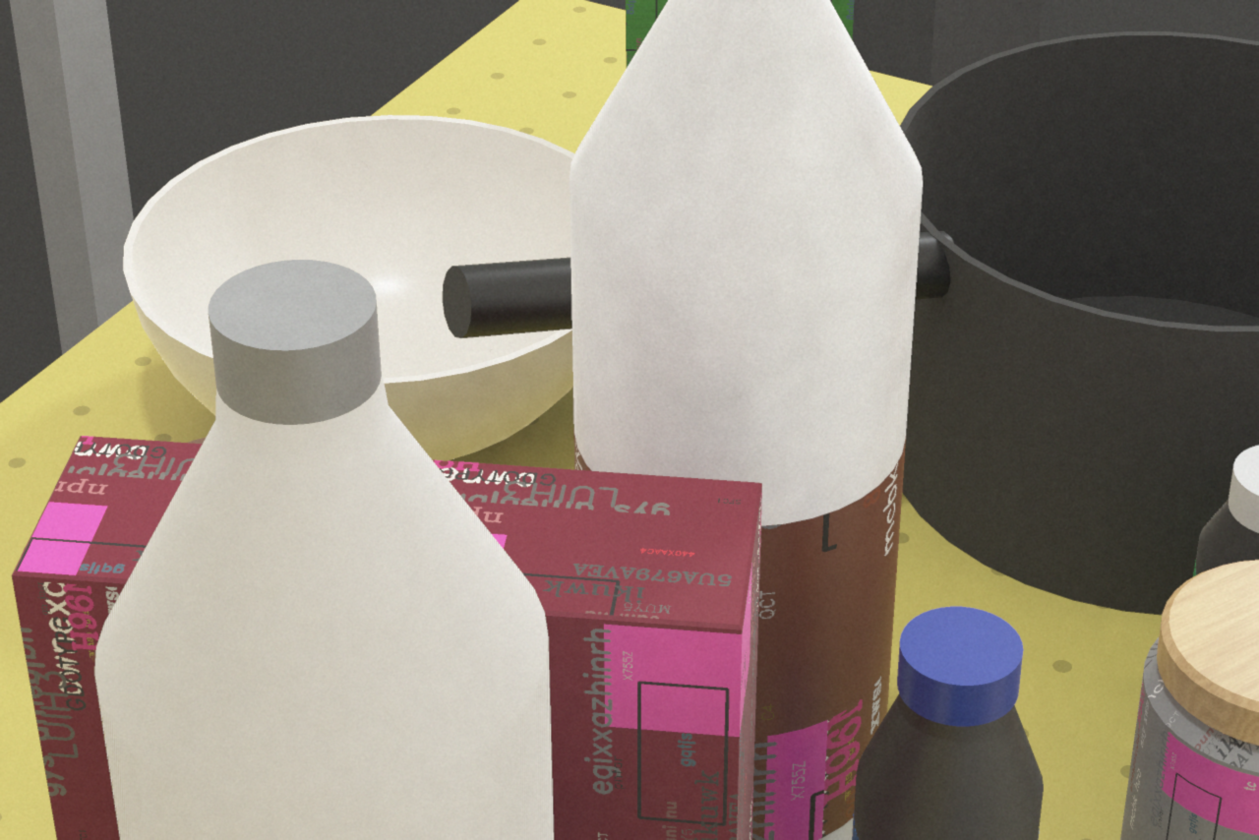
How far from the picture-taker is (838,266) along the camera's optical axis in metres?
0.651

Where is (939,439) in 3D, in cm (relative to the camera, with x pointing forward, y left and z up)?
(91.9, -10.5, -0.6)

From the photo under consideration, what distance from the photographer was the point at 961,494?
0.919 m

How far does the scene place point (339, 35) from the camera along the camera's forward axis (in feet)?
10.141

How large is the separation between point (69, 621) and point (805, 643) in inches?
7.82

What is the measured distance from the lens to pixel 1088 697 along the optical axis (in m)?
0.870

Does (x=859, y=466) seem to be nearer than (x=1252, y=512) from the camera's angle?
Yes

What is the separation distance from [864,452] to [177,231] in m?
0.392

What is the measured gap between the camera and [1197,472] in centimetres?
86.7

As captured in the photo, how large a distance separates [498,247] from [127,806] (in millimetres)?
536

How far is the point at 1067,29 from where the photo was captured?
10.165ft

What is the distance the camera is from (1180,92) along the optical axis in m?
1.006

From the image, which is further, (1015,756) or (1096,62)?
(1096,62)

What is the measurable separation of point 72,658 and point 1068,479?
375mm

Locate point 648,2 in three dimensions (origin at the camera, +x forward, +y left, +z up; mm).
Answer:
(1039, -7, 159)

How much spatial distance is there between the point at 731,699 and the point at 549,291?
9.20 inches

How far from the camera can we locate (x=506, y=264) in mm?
815

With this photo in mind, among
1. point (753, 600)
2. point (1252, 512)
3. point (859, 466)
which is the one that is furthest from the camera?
point (1252, 512)

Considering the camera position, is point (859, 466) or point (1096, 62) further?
point (1096, 62)

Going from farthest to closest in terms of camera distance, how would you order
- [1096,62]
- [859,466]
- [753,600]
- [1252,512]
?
[1096,62] > [1252,512] > [859,466] > [753,600]

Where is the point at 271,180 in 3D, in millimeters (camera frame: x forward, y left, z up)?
(1032, 135, 91)

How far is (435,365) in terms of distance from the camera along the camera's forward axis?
1019mm

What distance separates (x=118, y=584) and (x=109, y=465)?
1.75 inches
